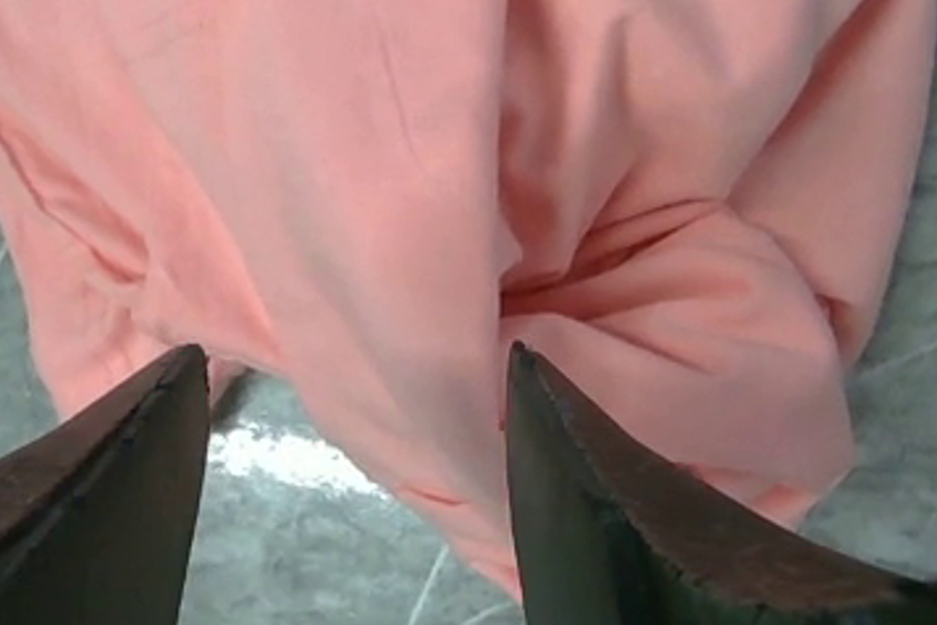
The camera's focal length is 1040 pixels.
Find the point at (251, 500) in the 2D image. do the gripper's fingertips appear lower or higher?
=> Higher
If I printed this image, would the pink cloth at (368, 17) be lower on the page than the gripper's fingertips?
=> No
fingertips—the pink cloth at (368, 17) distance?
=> Roughly 8.8 cm
